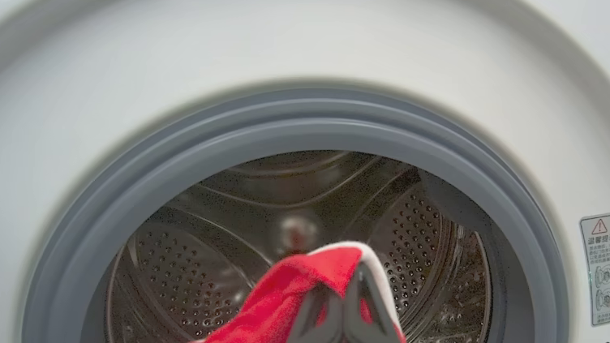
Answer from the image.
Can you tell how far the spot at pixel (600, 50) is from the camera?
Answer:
about 189 mm
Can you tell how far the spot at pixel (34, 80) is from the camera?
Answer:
about 178 mm
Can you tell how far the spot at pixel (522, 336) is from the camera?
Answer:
about 237 mm
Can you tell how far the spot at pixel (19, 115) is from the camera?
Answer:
about 180 mm
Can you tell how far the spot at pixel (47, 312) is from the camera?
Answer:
about 195 mm
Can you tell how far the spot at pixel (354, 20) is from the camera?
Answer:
about 187 mm
